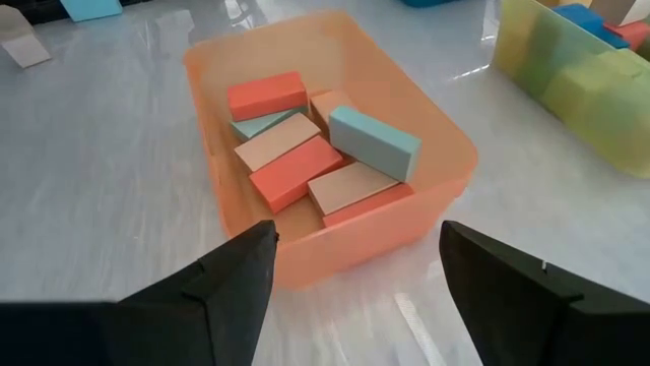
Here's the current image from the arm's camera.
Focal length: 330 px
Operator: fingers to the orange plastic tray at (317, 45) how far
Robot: ~20.6 centimeters
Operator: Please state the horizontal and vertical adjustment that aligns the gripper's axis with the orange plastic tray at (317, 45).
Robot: left by 1.7 centimeters; up by 6.6 centimeters
